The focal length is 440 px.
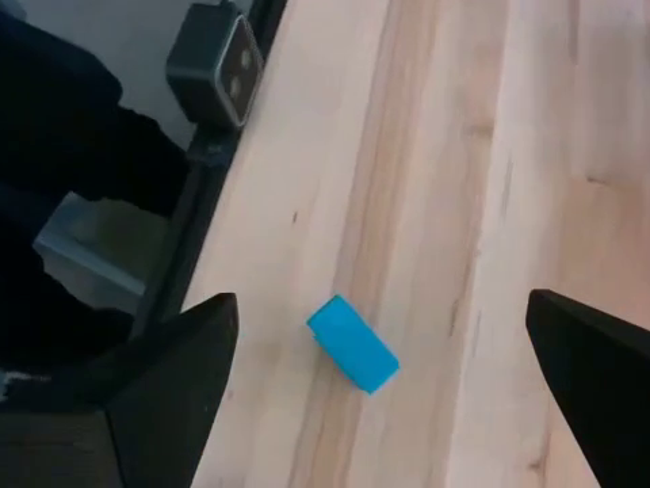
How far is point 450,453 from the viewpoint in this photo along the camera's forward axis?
201mm

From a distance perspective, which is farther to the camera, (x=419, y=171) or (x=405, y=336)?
(x=419, y=171)

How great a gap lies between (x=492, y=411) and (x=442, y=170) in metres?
0.128

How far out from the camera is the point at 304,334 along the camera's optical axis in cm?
21.9

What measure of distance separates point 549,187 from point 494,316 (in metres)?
0.081

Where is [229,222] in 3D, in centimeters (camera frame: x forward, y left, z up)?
(23.7, 5.0, 1.1)

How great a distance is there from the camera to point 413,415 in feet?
0.676

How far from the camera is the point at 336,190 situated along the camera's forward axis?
0.791 ft

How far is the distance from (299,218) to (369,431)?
0.111 metres

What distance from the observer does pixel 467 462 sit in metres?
0.199

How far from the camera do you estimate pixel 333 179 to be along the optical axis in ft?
0.797

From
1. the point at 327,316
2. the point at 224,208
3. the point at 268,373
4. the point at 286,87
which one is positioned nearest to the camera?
the point at 327,316

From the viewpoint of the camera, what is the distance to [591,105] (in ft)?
0.831

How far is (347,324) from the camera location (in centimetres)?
16.0

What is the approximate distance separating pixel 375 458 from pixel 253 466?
56mm

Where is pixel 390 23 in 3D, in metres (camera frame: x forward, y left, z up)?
(0.273, -0.041, 0.138)

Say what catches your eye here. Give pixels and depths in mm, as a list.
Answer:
- small blue block [351,343]: 159 mm

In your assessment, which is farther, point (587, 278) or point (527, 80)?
point (527, 80)
